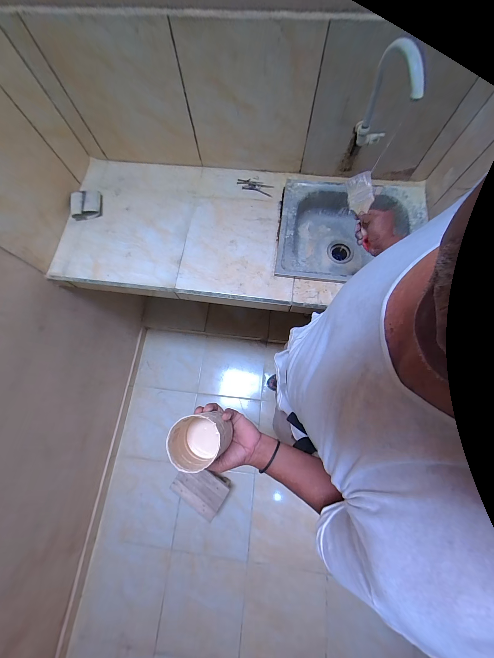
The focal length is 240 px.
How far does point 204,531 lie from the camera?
1.278 m

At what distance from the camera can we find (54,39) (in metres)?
0.668

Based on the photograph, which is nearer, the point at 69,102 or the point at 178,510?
the point at 69,102

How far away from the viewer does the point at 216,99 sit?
2.506ft

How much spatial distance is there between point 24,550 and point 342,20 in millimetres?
1911

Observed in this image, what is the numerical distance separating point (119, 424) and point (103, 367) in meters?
0.391

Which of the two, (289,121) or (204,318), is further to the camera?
(204,318)

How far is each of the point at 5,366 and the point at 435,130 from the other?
152.9cm

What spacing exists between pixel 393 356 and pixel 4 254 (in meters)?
1.024

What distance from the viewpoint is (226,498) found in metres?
1.224

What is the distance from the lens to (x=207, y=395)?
4.930 ft

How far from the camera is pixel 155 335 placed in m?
1.593

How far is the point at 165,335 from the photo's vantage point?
1575mm

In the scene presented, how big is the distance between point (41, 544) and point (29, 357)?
31.59 inches

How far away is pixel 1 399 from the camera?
78.0 centimetres

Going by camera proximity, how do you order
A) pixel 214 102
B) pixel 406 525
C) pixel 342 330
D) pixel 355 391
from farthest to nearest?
pixel 214 102 → pixel 342 330 → pixel 355 391 → pixel 406 525

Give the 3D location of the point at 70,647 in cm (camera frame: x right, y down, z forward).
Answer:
(-85.2, 153.6, 114.7)

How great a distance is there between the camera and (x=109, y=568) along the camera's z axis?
48.34 inches

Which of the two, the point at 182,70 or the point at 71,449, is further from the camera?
the point at 71,449

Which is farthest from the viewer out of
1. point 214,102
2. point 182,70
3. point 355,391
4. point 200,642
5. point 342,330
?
point 200,642

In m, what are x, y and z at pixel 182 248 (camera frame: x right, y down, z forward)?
(-0.233, -0.290, 0.858)

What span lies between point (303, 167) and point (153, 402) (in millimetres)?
1450

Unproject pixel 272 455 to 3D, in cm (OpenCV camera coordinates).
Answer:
(4.9, 24.3, 45.9)
